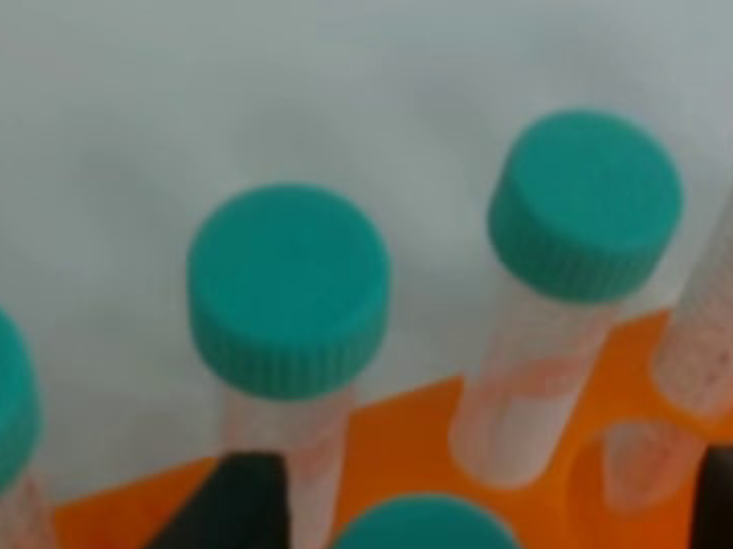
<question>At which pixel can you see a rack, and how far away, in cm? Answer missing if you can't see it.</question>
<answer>column 409, row 443, 18.1 centimetres</answer>
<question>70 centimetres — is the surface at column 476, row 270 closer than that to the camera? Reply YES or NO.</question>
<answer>YES</answer>
